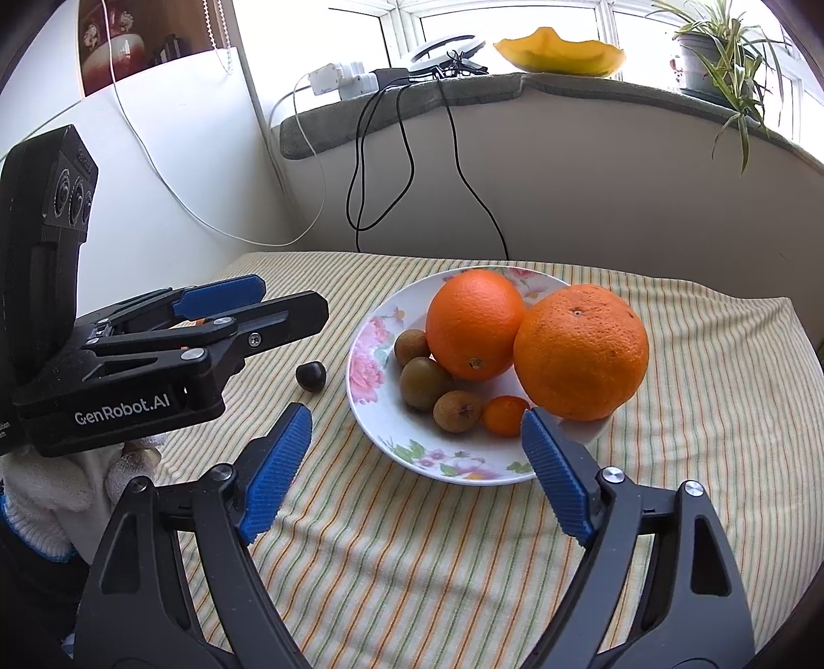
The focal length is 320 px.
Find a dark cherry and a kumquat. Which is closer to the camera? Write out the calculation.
Dark cherry: pixel (311, 375), depth ≈ 23.0 cm
Kumquat: pixel (504, 414), depth ≈ 16.8 cm
Depths: 16.8 < 23.0
Closer: kumquat
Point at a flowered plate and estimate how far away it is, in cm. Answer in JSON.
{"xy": [453, 462], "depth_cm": 14.9}
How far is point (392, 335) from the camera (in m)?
0.23
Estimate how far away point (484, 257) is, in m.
0.49
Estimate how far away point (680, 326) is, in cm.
20.0
